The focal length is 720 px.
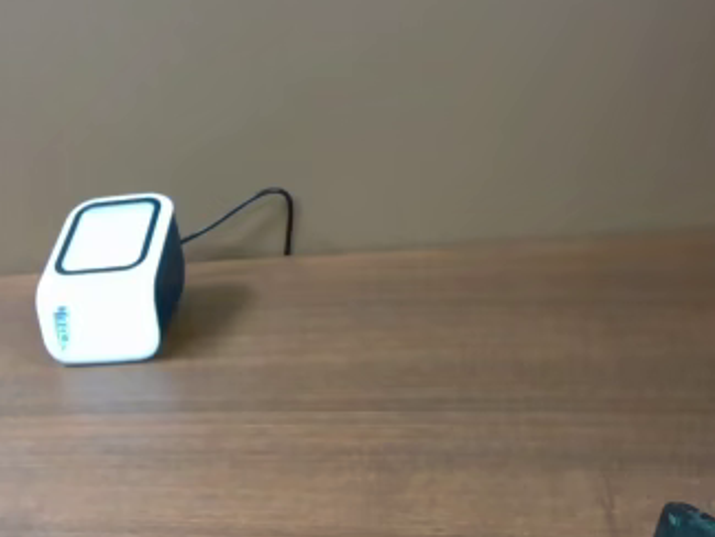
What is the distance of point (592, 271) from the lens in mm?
558

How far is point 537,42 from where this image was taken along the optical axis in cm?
55.5

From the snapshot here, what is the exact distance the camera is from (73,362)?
50.6cm

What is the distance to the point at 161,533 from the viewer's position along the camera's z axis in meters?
0.35

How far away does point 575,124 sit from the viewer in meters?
0.58

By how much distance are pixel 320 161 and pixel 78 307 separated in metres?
0.24

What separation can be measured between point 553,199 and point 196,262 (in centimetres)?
31.9

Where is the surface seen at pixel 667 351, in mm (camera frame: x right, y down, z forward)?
(190, 51, 453)

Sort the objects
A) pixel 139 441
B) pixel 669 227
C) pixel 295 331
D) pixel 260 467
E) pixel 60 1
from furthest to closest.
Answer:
pixel 669 227 → pixel 60 1 → pixel 295 331 → pixel 139 441 → pixel 260 467

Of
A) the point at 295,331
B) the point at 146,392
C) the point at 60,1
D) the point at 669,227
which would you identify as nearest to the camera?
the point at 146,392

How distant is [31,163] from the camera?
633 millimetres

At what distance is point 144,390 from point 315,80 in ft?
0.92

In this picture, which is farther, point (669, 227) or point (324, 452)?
point (669, 227)

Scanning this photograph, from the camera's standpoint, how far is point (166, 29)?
569 millimetres

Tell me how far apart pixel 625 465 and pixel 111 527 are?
0.26 metres

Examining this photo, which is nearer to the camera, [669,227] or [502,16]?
[502,16]

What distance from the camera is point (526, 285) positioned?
551mm

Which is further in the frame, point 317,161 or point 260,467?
point 317,161

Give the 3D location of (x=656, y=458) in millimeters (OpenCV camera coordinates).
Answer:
(149, 95, 367)

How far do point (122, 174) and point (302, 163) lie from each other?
0.543 ft

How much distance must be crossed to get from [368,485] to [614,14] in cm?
39.3

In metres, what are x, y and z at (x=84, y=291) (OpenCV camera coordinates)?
(-0.191, 0.016, 0.486)

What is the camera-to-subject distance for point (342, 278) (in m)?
0.59
